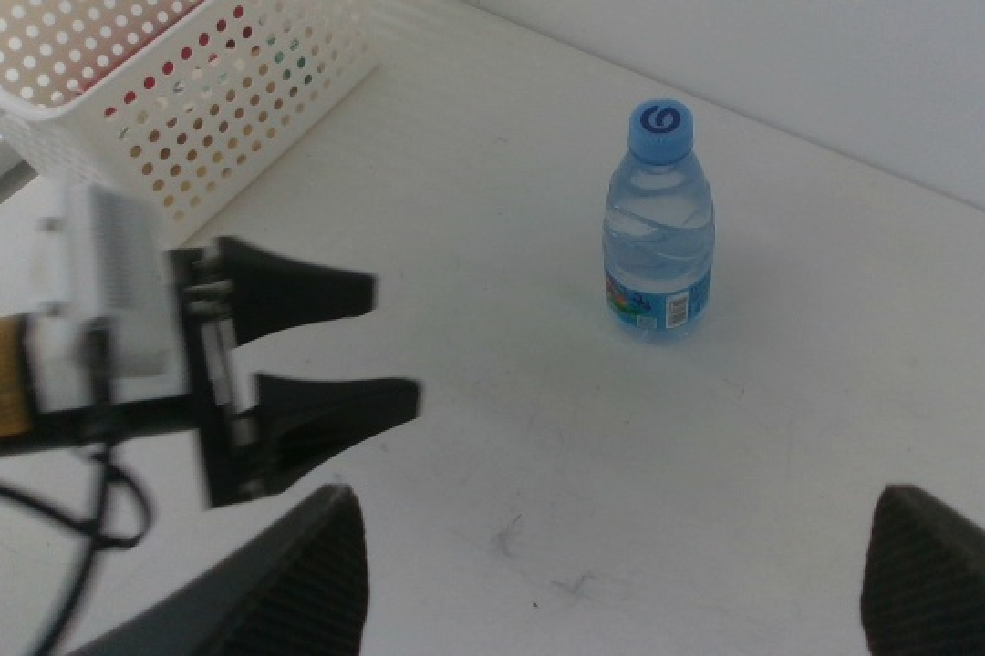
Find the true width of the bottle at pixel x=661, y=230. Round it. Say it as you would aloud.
six centimetres
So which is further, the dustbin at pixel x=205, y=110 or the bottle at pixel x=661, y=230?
the dustbin
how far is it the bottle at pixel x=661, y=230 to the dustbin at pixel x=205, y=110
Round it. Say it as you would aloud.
thirty-two centimetres
